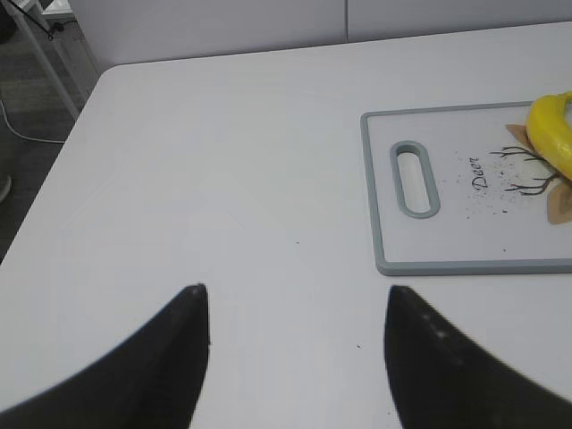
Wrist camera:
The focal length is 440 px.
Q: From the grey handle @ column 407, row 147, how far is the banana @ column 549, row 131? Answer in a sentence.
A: A straight line from the grey handle @ column 407, row 147 to the banana @ column 549, row 131 would be 5.3 inches long.
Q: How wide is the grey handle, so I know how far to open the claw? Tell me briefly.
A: In reality, the grey handle is 1.6 inches wide.
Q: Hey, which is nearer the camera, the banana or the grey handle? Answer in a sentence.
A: When the banana and the grey handle are compared by distance to the camera, the closer is the banana.
